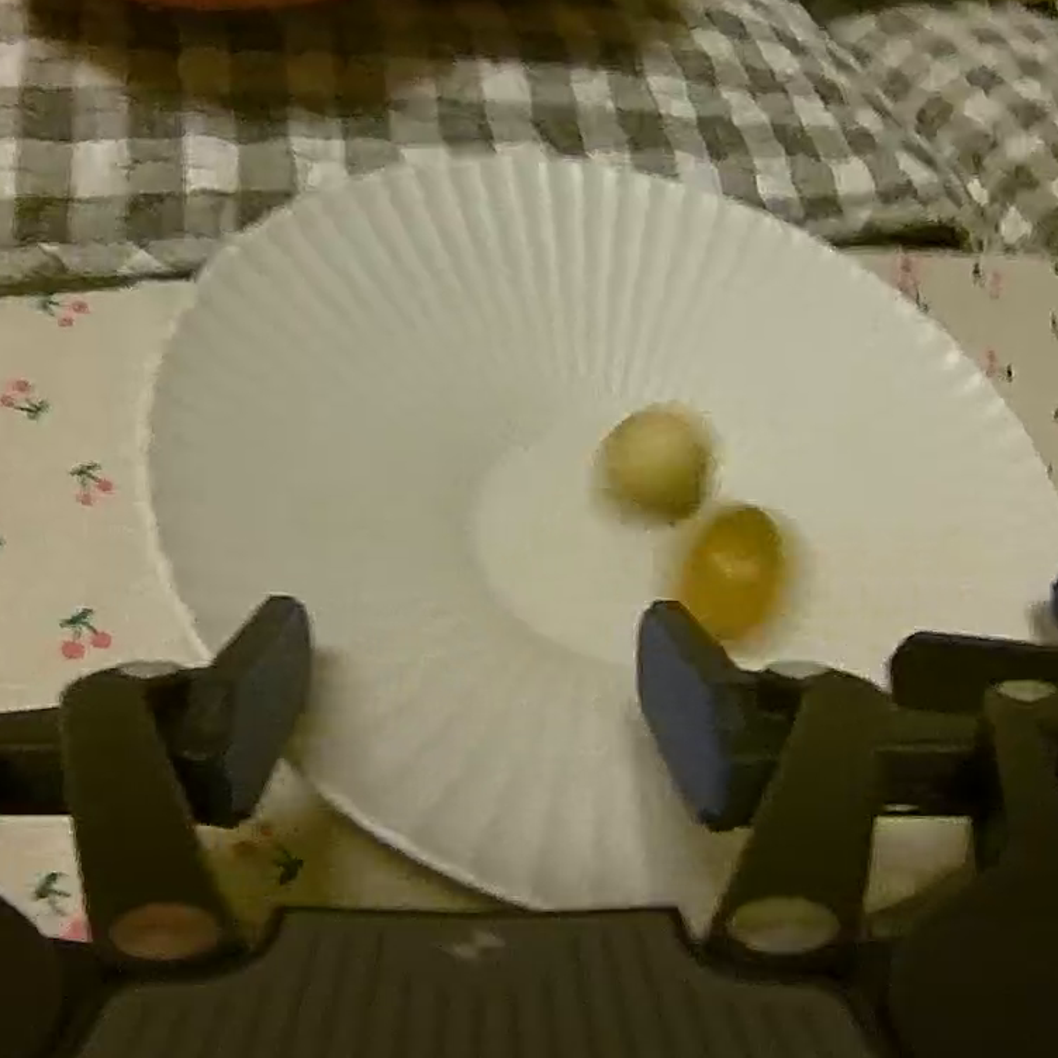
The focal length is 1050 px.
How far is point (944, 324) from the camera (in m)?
0.330
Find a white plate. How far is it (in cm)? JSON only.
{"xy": [389, 391], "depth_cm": 24.5}
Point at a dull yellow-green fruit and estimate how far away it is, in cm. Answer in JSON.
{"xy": [654, 462], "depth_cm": 23.9}
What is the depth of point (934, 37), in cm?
46.9
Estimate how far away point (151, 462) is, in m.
0.188
